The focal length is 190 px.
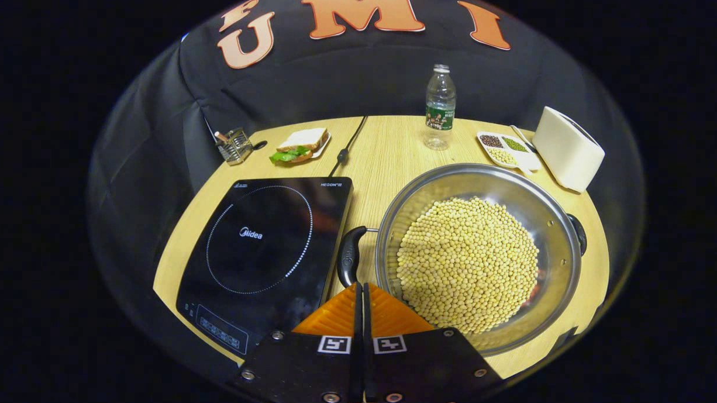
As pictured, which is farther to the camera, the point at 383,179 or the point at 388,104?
the point at 388,104

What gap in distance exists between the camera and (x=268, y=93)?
545mm

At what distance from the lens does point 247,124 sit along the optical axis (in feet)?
2.208

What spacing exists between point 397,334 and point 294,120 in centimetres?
77.1

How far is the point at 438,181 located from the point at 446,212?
5.2cm

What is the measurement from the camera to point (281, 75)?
1.560ft

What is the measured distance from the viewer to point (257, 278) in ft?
0.583

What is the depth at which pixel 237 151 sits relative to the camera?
1.369ft

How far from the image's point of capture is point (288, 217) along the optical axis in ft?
0.768

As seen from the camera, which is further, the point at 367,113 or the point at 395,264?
the point at 367,113

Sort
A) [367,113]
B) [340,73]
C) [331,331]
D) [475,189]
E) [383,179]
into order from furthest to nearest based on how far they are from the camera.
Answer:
[367,113], [340,73], [383,179], [475,189], [331,331]

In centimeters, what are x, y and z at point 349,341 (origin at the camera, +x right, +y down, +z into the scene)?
(-0.4, 7.0, 6.1)

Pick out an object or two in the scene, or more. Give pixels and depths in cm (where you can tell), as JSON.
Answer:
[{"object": "wire holder", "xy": [235, 143]}, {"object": "black induction cooktop", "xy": [265, 247], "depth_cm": 20.6}, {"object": "black cable", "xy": [343, 158]}, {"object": "steel pot", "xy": [452, 180], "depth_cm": 23.7}, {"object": "plate", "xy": [319, 151], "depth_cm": 39.9}, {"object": "white appliance", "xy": [568, 147]}]

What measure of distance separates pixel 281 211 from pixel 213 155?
84.2 cm

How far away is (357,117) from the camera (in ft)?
1.804

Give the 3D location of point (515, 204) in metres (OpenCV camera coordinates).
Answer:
(0.239, 0.003, 0.211)

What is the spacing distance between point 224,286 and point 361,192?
26.9 centimetres

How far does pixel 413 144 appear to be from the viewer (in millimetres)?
400
